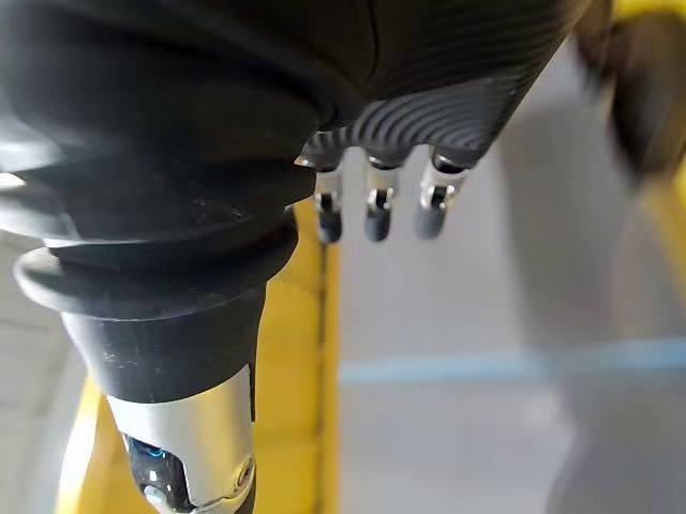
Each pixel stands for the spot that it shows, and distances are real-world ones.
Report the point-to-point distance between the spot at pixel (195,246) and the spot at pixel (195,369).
0.035m.
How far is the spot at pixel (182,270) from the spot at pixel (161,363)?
0.029m.
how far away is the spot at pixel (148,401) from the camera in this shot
0.083m.
